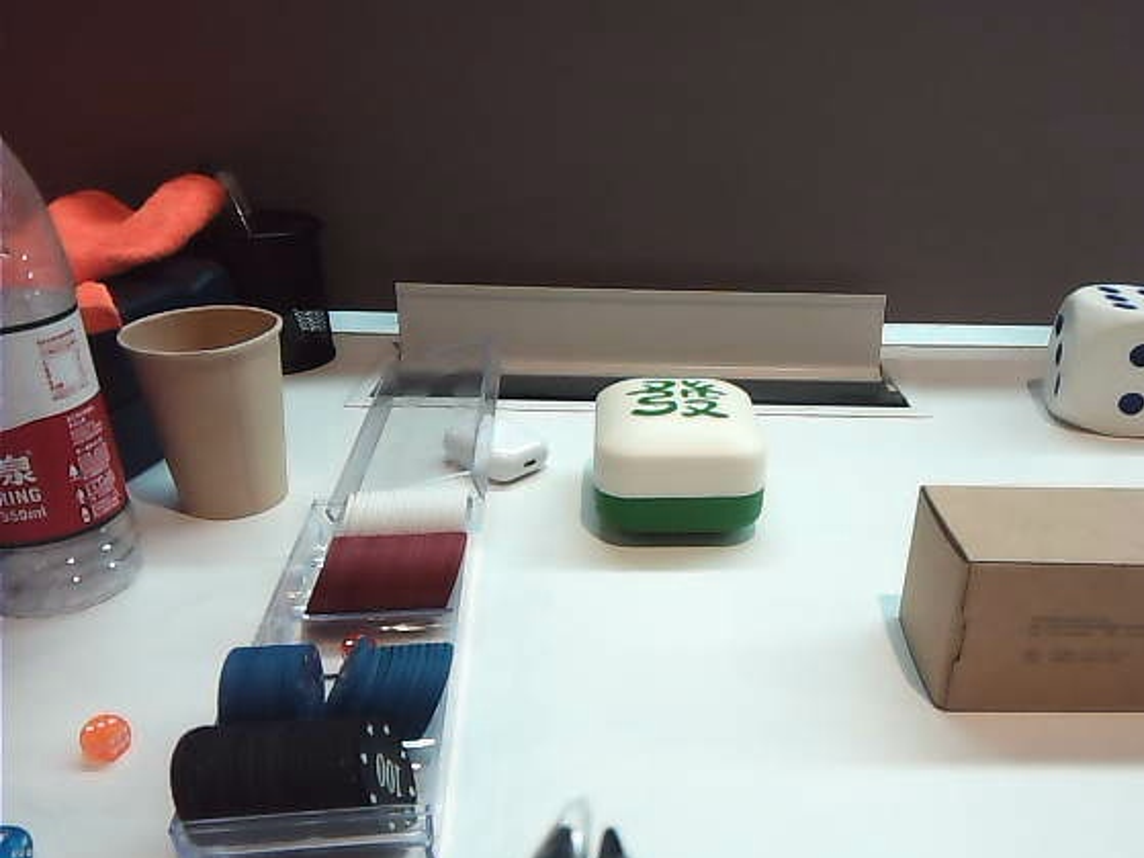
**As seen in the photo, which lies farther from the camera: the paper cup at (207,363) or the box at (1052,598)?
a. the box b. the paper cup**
b

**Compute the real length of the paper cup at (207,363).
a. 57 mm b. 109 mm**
b

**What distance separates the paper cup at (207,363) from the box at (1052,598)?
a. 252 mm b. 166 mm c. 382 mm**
c

